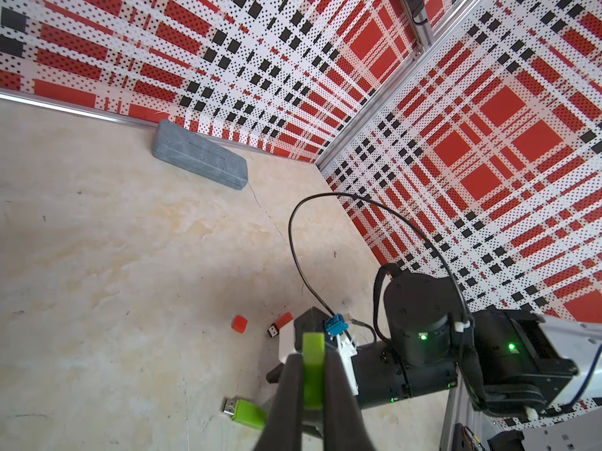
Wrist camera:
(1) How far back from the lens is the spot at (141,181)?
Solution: 37.7 cm
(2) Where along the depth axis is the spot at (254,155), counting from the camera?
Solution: 62.9 cm
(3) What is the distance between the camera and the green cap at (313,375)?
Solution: 9.0 cm
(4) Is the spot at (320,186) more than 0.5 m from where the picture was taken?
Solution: yes
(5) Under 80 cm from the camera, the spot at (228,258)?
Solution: yes
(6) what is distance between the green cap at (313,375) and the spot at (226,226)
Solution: 37.4 cm
